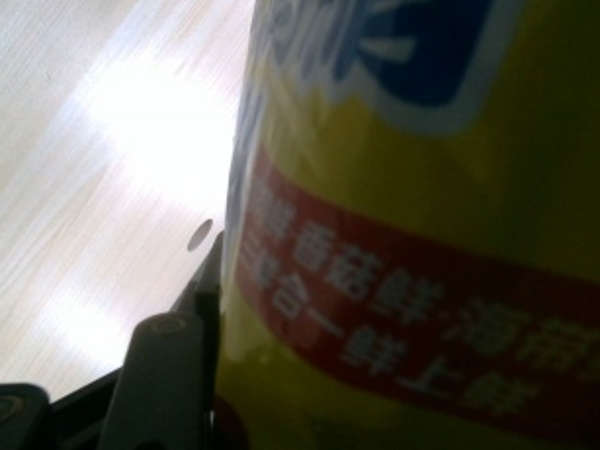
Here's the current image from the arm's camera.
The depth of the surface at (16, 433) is 5.8 centimetres.
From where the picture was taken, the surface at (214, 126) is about 38.5 centimetres away.
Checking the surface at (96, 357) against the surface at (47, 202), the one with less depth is the surface at (47, 202).
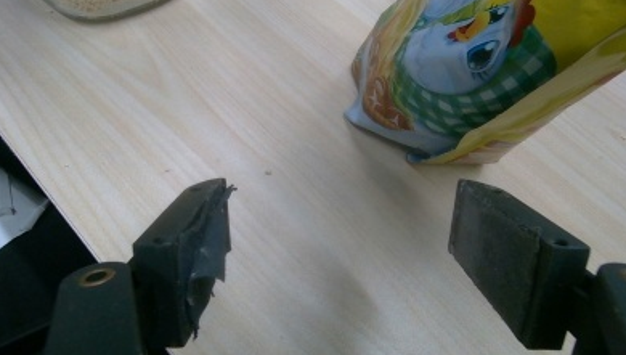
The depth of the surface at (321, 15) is 20.9 centimetres.
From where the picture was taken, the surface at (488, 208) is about 8.5 centimetres away.
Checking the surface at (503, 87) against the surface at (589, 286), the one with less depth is the surface at (589, 286).
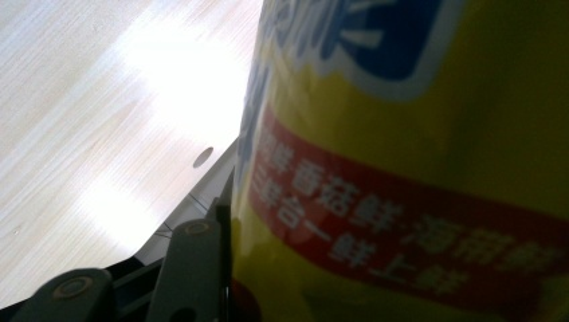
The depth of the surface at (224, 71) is 35.7 centimetres.
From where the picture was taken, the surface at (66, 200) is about 26.6 centimetres away.
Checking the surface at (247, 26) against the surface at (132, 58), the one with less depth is the surface at (132, 58).
